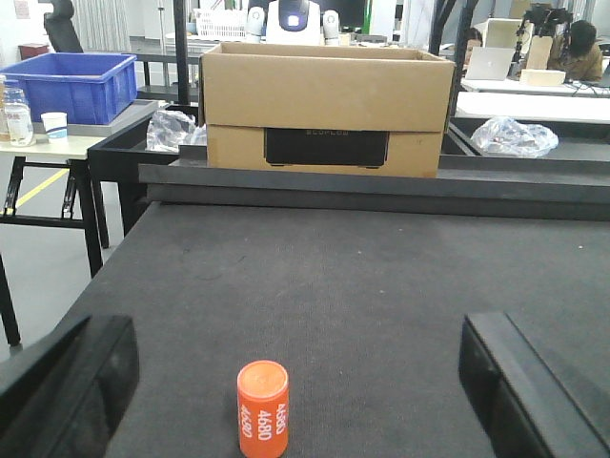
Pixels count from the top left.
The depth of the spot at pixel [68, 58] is 69.7 inches.
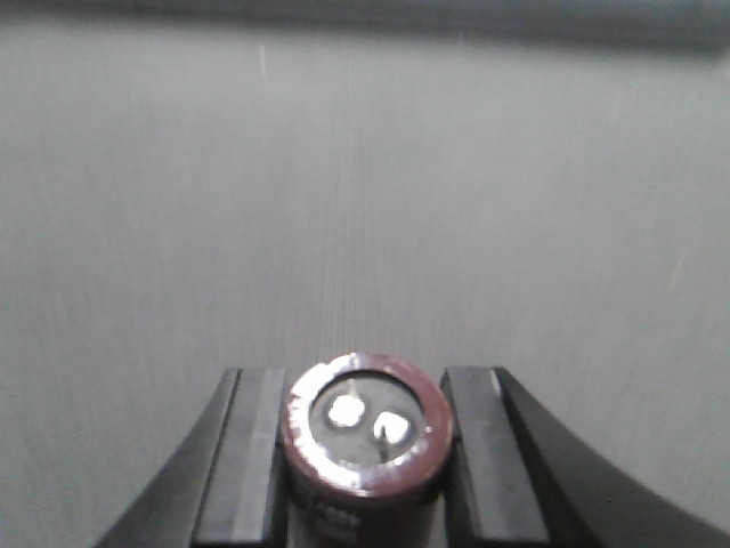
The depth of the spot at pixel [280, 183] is 13.8 inches.
